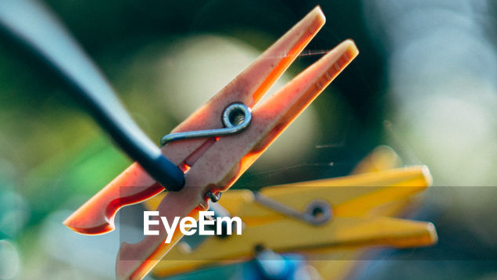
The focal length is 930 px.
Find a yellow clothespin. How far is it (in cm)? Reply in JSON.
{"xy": [312, 219], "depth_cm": 23.3}
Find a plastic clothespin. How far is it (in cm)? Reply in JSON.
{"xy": [216, 144], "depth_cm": 20.1}
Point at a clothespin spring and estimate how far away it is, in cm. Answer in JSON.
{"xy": [227, 118], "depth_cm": 20.1}
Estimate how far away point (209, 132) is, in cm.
19.9
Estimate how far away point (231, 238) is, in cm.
23.5
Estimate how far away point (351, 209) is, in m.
0.235
